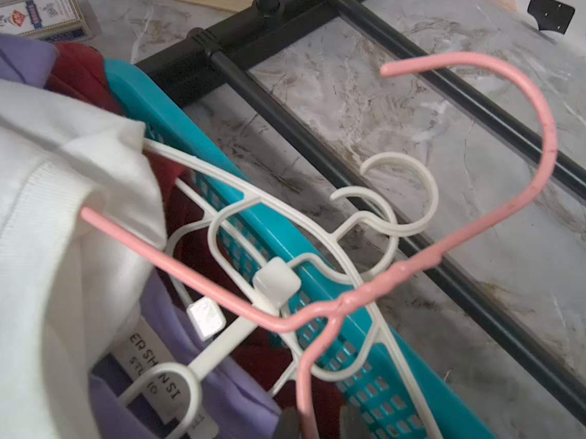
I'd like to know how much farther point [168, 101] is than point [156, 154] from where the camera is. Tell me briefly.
1.3 in, approximately.
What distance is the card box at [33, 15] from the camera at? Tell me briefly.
14.9 in or so.
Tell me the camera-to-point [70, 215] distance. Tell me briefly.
About 4.8 in from the camera.
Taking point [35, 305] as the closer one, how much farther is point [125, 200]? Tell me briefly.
Around 1.4 in, I think.
